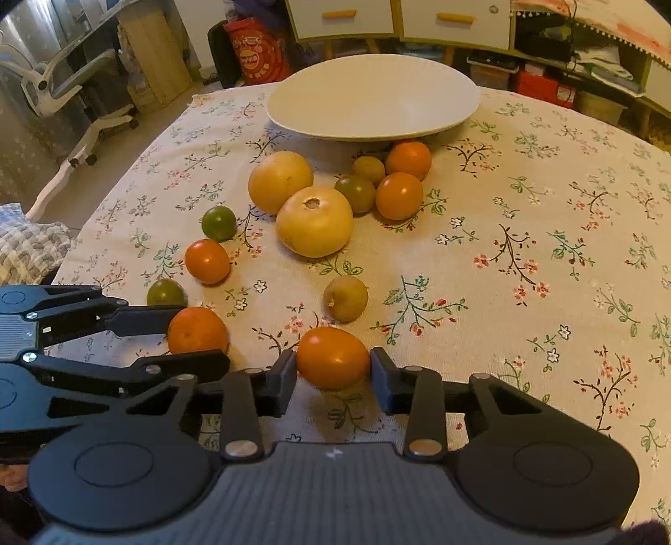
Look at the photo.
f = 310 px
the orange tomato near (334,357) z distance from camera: 15.2 cm
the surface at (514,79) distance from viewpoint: 79.3 cm
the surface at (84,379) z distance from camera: 9.1 cm
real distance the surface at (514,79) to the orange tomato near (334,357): 119.5 cm
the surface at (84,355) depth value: 20.2 cm
